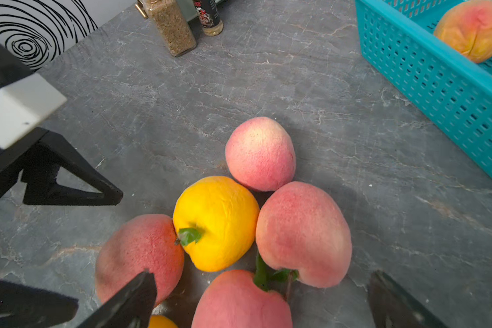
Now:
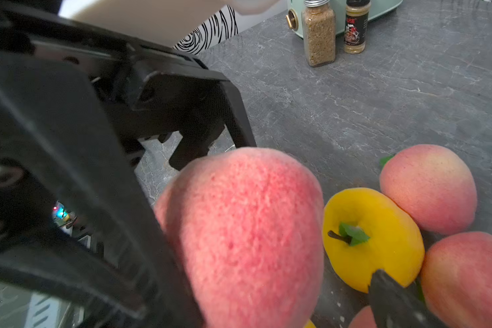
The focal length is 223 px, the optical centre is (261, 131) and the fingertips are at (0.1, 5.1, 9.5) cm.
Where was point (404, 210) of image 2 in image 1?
[238, 183]
